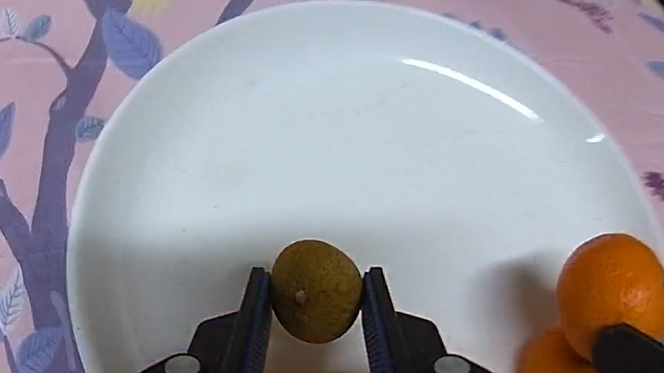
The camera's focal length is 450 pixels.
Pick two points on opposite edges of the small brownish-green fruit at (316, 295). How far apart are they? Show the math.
True size ~ 2.9 cm
Edges: (316, 240), (316, 343)
Size in the image = 343 - 240 = 103 px
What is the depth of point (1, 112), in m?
0.18
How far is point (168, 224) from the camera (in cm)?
16.2
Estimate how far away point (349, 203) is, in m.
0.19
